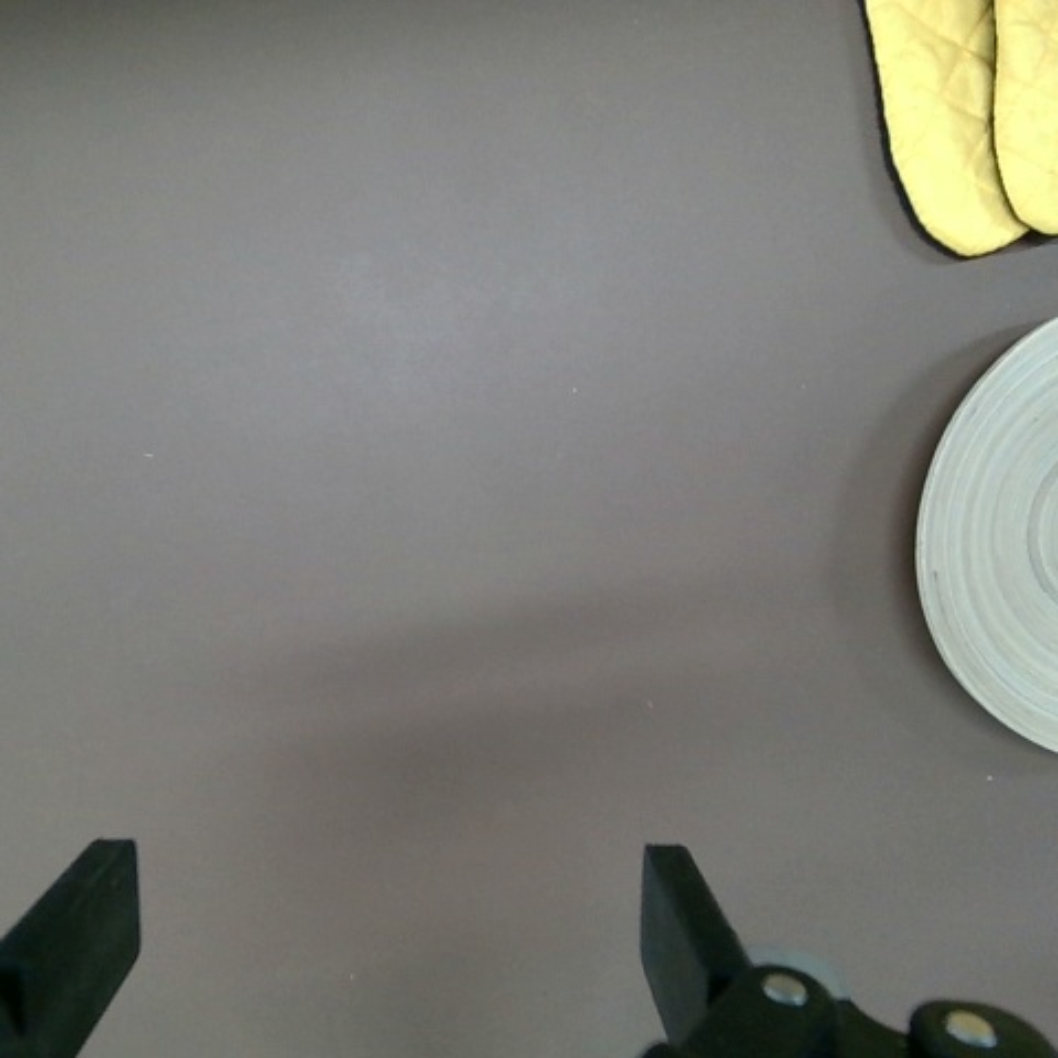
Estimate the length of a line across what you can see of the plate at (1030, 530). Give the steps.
Real span ≈ 25.8 cm
Opposite edges: (1030, 333), (1030, 737)
Span in the image = 737 − 333 = 404 px
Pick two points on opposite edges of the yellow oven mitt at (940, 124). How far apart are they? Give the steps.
Real span ≈ 5.9 cm
Opposite edges: (887, 132), (990, 118)
Span in the image = √((990 − 887)² + (132 − 118)²) = 104 px
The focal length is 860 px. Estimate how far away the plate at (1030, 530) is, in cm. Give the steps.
Distance = focal length × real span / span in the image = 860 × 25.8 / 404 = 54.9 cm
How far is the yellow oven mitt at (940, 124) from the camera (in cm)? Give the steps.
Distance = focal length × real span / span in the image = 860 × 5.9 / 104 = 48.8 cm
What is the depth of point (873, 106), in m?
0.527
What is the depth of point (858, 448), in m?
0.552
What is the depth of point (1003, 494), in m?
0.532
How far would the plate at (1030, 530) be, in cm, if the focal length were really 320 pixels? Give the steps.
Distance = focal length × real span / span in the image = 320 × 25.8 / 404 = 20.4 cm
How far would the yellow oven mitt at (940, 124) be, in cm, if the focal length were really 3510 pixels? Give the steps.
Distance = focal length × real span / span in the image = 3510 × 5.9 / 104 = 199.1 cm
